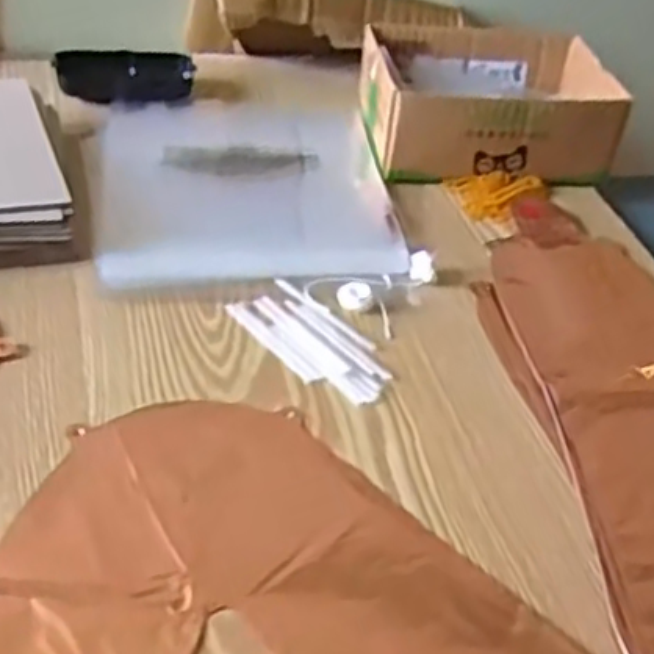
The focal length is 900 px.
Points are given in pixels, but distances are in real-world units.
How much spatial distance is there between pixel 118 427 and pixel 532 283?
0.964 feet

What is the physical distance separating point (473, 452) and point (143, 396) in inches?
7.27

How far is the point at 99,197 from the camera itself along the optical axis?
25.10 inches

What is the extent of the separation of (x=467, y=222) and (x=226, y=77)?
28.5 centimetres

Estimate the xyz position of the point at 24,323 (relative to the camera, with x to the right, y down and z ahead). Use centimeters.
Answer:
(-18.0, -0.2, 53.2)

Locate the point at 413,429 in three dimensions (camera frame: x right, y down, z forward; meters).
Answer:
(0.048, 0.057, 0.495)

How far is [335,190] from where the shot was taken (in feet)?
2.210

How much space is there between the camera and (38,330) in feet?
1.735

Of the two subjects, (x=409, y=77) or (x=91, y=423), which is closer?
(x=91, y=423)

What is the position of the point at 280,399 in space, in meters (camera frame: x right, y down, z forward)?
(-0.026, 0.041, 0.507)

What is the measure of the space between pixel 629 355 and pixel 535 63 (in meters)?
0.341

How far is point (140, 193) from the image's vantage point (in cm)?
64.5

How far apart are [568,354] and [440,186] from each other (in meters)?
0.202

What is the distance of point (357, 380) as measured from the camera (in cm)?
51.9

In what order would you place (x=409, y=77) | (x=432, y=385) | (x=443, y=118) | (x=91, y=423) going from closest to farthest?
(x=91, y=423)
(x=432, y=385)
(x=443, y=118)
(x=409, y=77)

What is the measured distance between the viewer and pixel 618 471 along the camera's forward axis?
48.5cm

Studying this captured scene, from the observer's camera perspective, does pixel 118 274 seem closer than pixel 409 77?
Yes

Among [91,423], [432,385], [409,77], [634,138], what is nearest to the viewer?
[91,423]

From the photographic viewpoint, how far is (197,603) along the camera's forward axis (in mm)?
400

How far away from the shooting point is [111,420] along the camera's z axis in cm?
48.0

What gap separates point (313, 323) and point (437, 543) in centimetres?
17.1

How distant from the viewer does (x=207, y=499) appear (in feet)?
1.461

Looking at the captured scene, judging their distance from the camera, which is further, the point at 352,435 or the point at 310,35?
the point at 310,35
